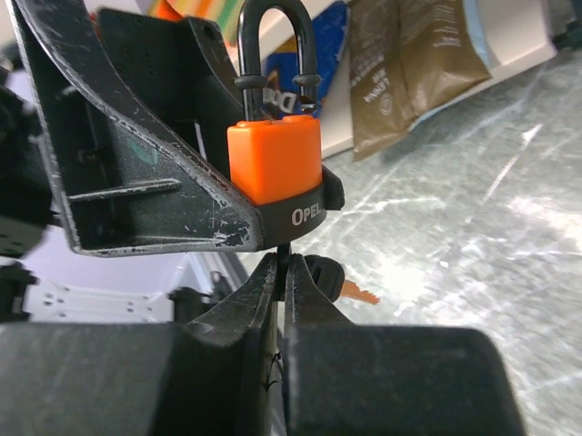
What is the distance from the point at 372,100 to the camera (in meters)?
0.474

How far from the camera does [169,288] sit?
931 millimetres

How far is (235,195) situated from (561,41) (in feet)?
1.291

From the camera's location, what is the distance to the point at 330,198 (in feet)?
0.484

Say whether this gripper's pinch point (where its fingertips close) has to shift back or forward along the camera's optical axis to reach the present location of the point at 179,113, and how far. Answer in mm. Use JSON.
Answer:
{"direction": "forward", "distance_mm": 30}

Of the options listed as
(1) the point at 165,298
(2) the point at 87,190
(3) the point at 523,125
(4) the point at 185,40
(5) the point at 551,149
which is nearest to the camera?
(2) the point at 87,190

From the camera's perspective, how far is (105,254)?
13.9 centimetres

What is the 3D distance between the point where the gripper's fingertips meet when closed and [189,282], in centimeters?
76.9

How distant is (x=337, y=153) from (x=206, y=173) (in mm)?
476

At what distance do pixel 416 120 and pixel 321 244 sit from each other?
0.239 metres

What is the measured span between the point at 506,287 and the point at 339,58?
0.413 m

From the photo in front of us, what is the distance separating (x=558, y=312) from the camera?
0.317 meters

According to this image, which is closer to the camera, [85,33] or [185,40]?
[85,33]

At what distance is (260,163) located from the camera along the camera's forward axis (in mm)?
116

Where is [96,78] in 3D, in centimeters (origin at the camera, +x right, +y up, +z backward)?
(-7.0, 4.8, -12.4)

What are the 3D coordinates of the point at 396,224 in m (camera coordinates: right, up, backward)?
(0.128, -0.011, -0.465)

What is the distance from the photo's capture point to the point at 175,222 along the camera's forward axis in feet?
0.420

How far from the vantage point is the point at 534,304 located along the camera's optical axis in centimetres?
33.2

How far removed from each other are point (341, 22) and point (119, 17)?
0.484m

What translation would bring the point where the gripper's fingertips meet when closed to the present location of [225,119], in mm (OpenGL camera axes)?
(-30, 65, -24)

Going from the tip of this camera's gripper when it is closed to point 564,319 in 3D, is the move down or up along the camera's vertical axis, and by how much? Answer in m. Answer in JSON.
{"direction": "down", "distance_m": 0.073}

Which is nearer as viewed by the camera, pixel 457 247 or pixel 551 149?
pixel 551 149

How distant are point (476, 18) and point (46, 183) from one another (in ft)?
1.446

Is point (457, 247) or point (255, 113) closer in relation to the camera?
point (255, 113)

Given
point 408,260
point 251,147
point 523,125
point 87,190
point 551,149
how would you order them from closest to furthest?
point 251,147 < point 87,190 < point 551,149 < point 523,125 < point 408,260

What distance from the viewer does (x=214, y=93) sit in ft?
0.569

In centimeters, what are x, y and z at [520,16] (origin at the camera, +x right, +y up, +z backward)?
(22.8, 20.4, -36.1)
